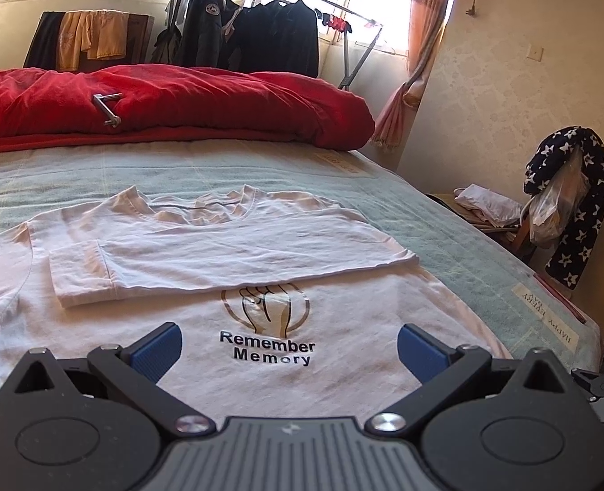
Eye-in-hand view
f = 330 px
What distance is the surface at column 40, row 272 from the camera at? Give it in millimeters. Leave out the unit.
231
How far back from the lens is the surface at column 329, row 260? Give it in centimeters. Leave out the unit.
37.2
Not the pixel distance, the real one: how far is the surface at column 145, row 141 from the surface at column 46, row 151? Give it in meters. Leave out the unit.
0.215
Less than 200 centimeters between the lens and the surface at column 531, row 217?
yes
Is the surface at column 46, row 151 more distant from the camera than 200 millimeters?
yes
